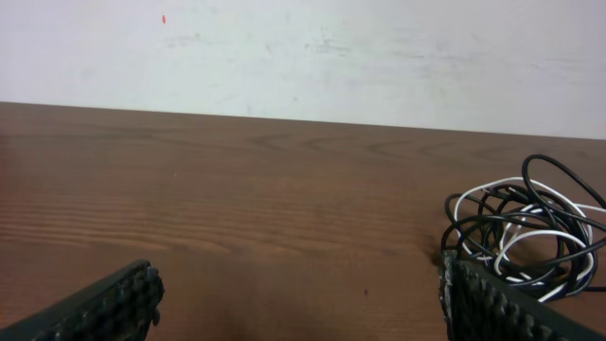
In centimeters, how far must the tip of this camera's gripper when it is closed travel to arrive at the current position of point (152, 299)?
4.8

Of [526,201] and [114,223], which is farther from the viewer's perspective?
[114,223]

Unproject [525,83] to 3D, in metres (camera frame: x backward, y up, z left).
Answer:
(-0.599, 0.172, -0.432)

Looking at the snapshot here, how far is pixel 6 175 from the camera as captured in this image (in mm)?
398

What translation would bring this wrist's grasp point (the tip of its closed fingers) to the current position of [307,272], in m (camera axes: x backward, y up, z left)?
(-0.205, -0.065, -0.003)

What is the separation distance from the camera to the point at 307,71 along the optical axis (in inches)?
22.51

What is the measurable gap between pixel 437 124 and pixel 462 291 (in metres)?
0.608

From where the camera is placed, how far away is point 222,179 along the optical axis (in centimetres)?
42.6

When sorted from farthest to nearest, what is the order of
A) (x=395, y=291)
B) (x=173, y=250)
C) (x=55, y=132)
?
(x=55, y=132), (x=173, y=250), (x=395, y=291)

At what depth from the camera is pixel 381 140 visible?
0.564 meters

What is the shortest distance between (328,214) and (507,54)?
48.1 centimetres

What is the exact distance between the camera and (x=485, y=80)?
0.592 metres

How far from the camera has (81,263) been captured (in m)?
0.290

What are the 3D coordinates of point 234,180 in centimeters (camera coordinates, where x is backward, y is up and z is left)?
(-42.5, -1.3, 9.8)

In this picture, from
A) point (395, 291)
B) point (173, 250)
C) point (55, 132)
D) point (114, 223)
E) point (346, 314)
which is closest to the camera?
point (346, 314)

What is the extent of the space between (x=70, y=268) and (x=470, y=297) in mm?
338

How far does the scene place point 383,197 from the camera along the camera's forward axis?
16.38 inches

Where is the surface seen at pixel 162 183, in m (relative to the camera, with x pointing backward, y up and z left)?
(-0.408, -0.016, 0.190)

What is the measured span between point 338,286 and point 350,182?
0.593 feet

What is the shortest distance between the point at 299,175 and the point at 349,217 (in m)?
0.107

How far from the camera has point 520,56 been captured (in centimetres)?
57.2

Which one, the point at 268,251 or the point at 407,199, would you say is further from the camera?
the point at 407,199

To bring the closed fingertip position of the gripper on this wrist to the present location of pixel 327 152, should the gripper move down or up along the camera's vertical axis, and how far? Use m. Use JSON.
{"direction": "up", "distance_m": 0.064}

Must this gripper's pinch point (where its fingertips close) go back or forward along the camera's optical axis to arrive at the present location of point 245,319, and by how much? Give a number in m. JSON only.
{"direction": "forward", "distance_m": 0.160}

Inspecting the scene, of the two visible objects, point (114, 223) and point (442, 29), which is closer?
point (114, 223)

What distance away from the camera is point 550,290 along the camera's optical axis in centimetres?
27.9

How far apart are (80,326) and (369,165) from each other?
44.9cm
